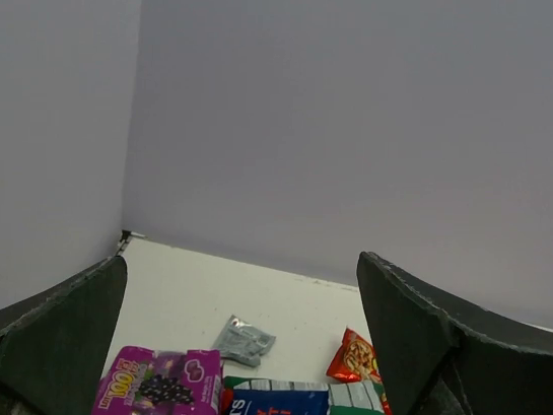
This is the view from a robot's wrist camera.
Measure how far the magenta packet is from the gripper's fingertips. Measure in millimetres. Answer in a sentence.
The magenta packet is located 439 millimeters from the end effector's fingertips.
